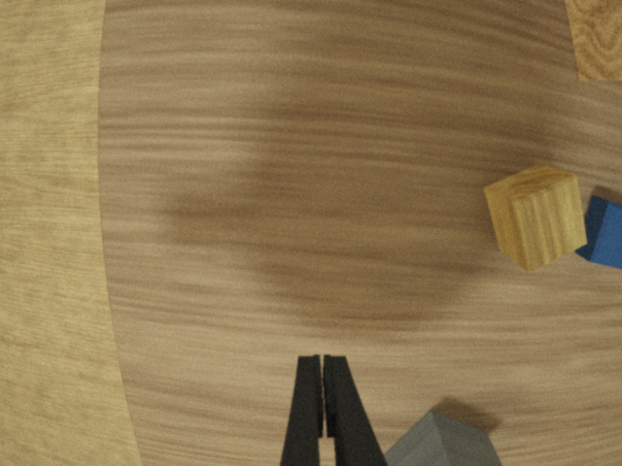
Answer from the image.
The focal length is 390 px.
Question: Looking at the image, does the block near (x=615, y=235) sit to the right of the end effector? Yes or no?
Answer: Yes

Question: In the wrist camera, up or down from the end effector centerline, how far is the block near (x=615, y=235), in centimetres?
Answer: up by 3.4

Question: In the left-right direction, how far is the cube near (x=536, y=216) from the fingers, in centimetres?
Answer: right by 6.0

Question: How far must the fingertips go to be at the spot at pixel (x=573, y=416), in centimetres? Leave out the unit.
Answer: 14.7

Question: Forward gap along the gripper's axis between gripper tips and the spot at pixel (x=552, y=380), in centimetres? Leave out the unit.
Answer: 2.6

